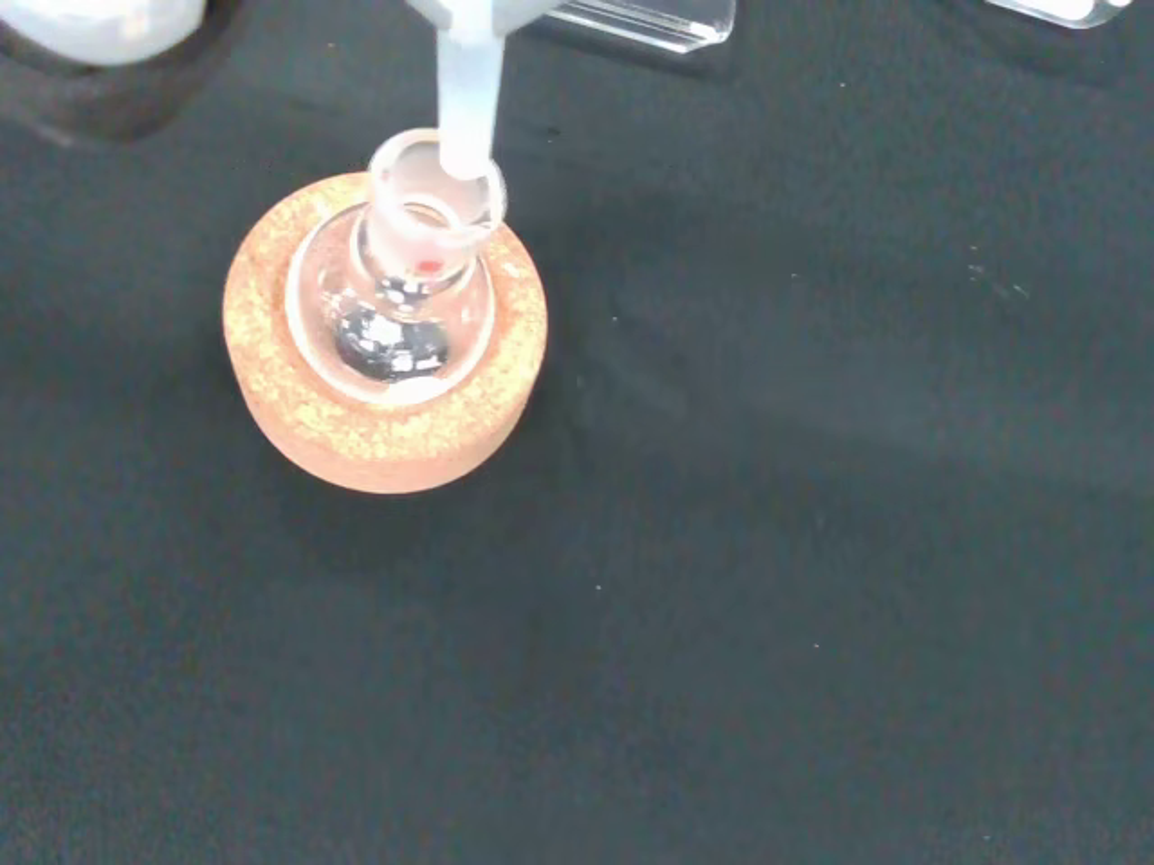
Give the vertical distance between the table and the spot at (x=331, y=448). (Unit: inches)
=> 1.1
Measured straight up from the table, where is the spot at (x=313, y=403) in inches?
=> 1.1
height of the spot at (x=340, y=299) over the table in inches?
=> 1.8
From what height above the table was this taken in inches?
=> 11.0
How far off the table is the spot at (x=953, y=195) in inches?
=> 0.0
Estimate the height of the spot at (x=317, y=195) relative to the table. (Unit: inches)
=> 1.1
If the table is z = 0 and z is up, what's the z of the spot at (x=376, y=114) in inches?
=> 0.0
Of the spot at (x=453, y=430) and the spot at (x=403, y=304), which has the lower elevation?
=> spot at (x=453, y=430)
